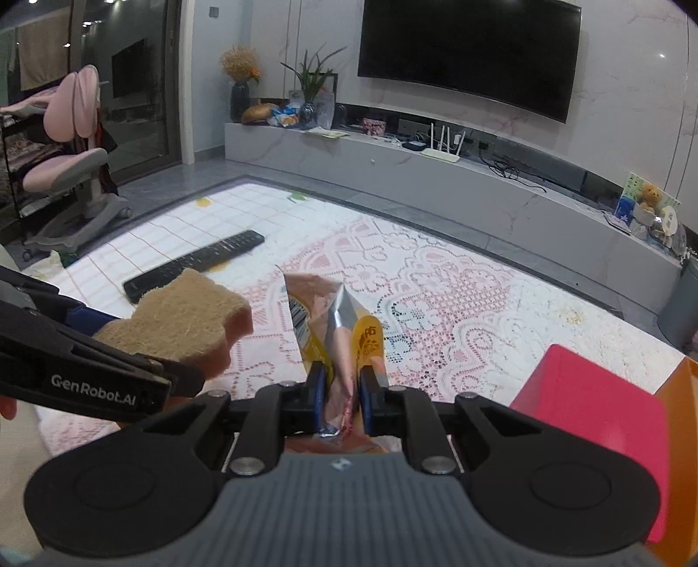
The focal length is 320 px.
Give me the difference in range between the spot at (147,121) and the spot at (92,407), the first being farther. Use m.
1.75
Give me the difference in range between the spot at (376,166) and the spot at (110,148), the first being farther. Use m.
0.49
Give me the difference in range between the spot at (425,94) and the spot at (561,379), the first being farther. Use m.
1.36
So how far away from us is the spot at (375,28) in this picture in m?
1.34
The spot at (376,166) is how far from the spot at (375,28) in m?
0.83
